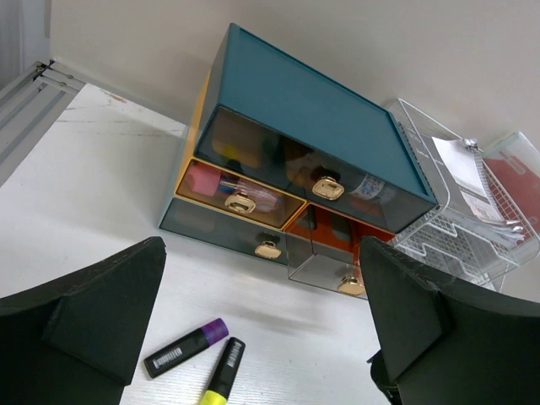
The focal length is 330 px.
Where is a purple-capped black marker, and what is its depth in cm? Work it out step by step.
Pixel: (180, 350)
Endpoints: (146, 369), (225, 325)
Apparent span = √((225 − 146)² + (369 − 325)²) = 90 px
True span ≈ 10.5 cm
Distance = focal length × true span / apparent span = 330 × 10.5 / 90 = 38.5 cm
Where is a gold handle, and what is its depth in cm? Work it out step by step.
Pixel: (326, 187)
Endpoints: (322, 197), (335, 180)
Apparent span = √((335 − 322)² + (197 − 180)²) = 21 px
True span ≈ 2.7 cm
Distance = focal length × true span / apparent span = 330 × 2.7 / 21 = 42.4 cm
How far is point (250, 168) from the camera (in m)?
0.40
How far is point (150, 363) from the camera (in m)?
0.36
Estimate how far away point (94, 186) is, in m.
0.47
